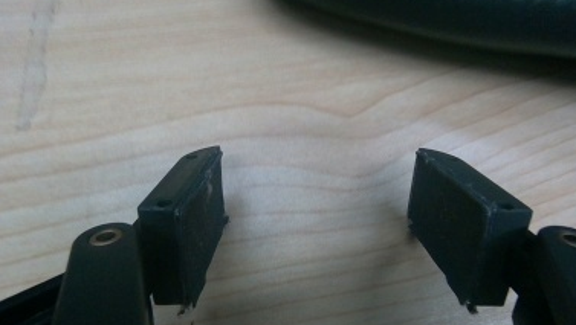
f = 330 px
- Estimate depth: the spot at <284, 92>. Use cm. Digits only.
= 12.8
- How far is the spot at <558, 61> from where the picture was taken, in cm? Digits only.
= 13.5
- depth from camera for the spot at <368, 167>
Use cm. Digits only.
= 11.5
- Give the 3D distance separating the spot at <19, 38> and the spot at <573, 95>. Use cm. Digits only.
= 22.8
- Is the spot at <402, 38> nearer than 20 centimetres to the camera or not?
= yes
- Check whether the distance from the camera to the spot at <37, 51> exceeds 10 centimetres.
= yes
